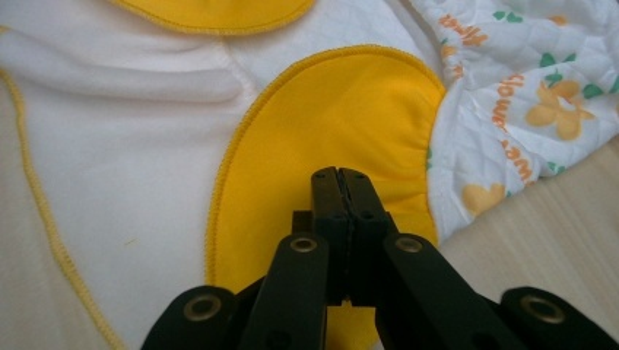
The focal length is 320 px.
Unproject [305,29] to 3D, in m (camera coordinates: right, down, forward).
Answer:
(-0.001, -0.065, 0.142)

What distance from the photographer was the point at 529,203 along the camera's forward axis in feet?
0.439

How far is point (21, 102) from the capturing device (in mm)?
112

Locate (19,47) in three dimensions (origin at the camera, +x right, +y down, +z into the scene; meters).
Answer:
(-0.107, -0.047, 0.116)

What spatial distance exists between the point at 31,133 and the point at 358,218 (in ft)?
0.382

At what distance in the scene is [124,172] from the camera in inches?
4.34

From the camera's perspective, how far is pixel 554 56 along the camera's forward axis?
160 millimetres

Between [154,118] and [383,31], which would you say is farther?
[383,31]

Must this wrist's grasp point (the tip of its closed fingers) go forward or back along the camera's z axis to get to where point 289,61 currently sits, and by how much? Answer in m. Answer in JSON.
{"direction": "forward", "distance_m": 0.024}

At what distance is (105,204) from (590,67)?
224 millimetres

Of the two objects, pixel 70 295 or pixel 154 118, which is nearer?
pixel 70 295

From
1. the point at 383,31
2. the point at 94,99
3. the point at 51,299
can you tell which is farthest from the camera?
the point at 383,31

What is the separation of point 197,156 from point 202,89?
0.028 m

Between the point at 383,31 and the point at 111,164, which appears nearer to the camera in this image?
the point at 111,164

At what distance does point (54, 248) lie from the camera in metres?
0.099

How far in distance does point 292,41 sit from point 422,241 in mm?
106

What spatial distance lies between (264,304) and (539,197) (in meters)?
0.134

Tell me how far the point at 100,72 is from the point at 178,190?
0.182ft

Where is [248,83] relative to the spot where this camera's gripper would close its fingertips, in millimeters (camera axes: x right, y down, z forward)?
(-33, -44, 17)

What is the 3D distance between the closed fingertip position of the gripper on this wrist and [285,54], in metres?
0.066

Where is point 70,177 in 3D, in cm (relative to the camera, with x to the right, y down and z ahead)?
(-8.1, 0.1, 10.7)

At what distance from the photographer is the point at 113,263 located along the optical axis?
0.329 feet

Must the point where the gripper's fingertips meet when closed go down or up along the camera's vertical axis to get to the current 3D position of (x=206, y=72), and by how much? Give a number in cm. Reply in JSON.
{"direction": "up", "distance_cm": 4.8}

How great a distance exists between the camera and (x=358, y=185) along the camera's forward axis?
0.090 m

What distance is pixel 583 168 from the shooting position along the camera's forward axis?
142 mm

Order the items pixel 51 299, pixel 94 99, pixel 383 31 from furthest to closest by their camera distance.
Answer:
pixel 383 31
pixel 94 99
pixel 51 299

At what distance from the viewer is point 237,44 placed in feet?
0.442
